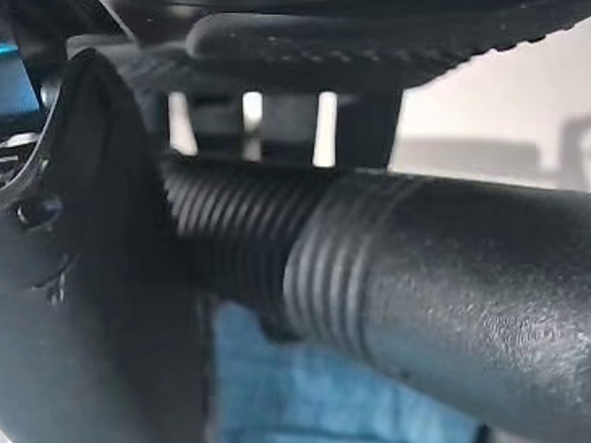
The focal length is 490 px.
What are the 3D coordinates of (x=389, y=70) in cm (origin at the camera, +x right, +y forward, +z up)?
(1.5, 8.6, 2.5)

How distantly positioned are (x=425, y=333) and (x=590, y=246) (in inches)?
0.89

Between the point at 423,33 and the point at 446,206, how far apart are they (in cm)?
2.4

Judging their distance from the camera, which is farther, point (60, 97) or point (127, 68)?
point (127, 68)

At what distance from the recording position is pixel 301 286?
7.9 centimetres

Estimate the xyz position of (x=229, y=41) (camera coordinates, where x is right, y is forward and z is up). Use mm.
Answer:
(-9, 67, 24)

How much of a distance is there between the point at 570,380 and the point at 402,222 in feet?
0.094

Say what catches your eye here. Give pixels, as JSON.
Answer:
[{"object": "push handle", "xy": [468, 298]}]

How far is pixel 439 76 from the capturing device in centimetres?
9.1

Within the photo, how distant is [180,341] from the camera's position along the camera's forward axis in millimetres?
82

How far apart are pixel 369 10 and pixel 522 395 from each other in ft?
0.174

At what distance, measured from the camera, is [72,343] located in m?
0.063

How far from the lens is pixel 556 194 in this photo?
0.252ft

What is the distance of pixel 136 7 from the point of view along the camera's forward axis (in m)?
0.065

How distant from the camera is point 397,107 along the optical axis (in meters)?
0.118

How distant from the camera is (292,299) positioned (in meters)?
0.080
